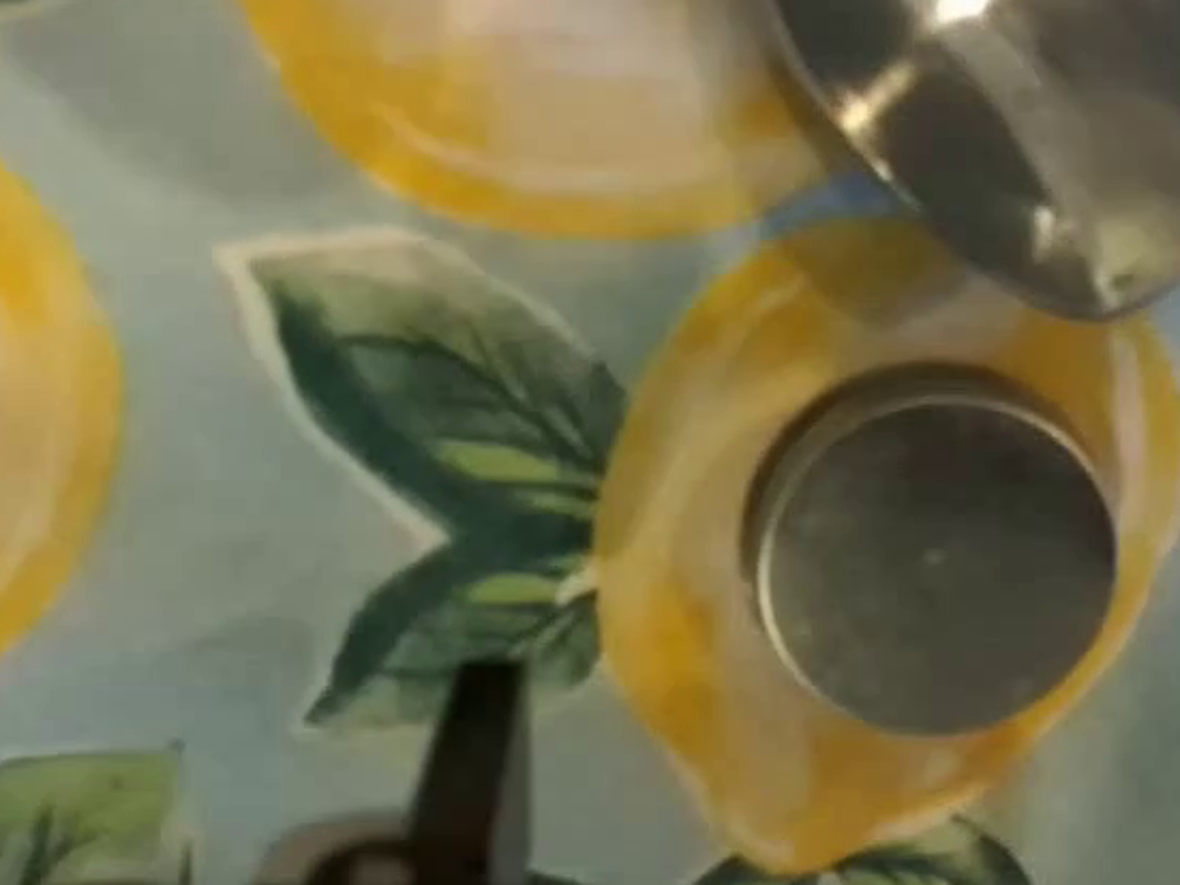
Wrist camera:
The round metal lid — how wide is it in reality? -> 0.042 metres
